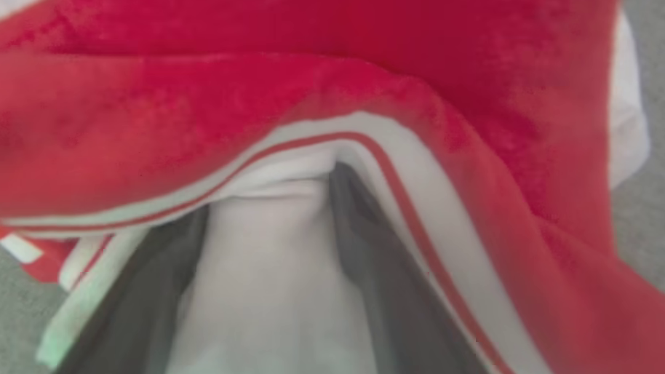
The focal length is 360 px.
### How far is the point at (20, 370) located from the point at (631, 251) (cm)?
19.1

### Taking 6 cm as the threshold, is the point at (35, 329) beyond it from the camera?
yes

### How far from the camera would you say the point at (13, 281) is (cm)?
10.2

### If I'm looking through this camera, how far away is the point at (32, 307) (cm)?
10.3

